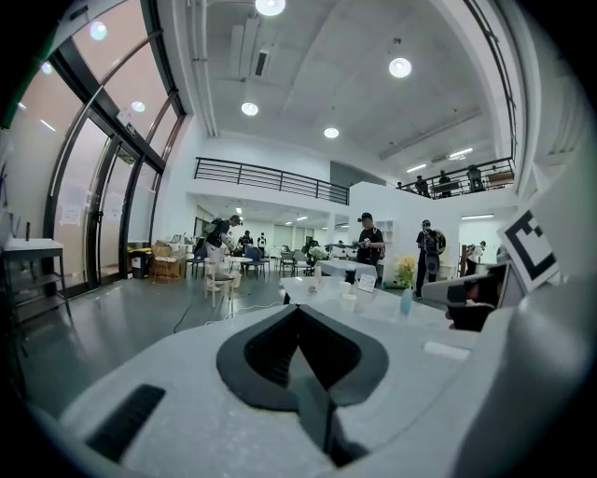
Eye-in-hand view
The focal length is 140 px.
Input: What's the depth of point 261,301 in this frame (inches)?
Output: 89.4
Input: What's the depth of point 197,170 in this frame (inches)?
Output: 155.2
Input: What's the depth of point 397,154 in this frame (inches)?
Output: 212.6
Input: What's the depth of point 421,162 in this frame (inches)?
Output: 178.3
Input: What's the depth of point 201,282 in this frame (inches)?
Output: 105.5
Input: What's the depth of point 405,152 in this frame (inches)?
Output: 199.4
